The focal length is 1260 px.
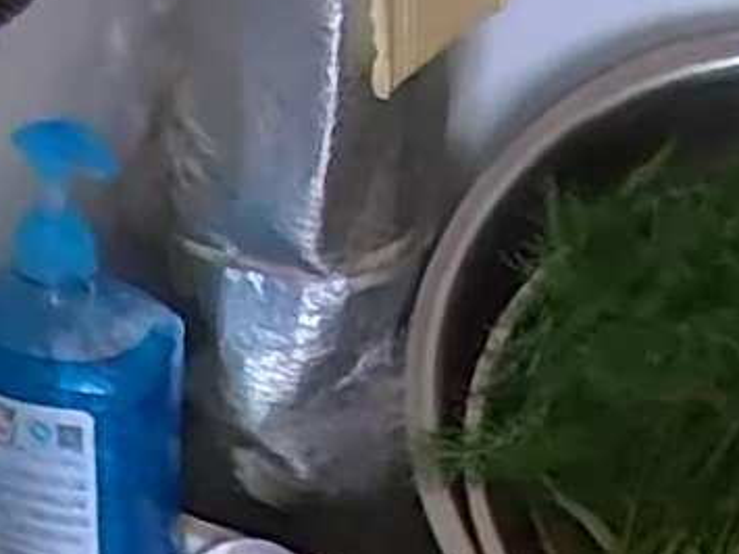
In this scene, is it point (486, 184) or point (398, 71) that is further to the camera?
point (486, 184)

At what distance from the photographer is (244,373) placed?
67.2 cm

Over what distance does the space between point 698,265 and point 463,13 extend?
6.77 inches

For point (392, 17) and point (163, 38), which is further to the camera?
point (163, 38)

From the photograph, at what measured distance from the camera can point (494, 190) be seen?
2.283 feet

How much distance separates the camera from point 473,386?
0.665m

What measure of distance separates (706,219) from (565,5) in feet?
0.883

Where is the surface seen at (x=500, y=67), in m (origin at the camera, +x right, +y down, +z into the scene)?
(0.093, -0.148, 0.910)

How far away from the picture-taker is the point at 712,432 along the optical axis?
67.8cm

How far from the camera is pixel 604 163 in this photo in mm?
685

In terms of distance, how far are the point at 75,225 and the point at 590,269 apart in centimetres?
24.5

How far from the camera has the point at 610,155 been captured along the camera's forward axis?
686mm

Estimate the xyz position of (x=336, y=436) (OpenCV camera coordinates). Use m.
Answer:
(-0.019, 0.090, 0.707)

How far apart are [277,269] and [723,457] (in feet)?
0.853

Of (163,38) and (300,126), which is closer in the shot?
(300,126)

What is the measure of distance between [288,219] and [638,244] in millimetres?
173

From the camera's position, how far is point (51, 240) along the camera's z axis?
1.828 ft

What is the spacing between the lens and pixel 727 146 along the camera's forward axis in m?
0.667

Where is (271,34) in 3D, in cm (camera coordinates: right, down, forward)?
(-4.5, -11.1, 58.5)

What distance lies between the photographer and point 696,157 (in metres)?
0.669

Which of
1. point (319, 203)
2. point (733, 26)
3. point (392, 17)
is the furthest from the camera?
point (733, 26)

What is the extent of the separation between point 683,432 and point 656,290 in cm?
10.5

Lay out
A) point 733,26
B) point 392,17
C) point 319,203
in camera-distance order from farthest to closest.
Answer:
point 733,26 → point 319,203 → point 392,17
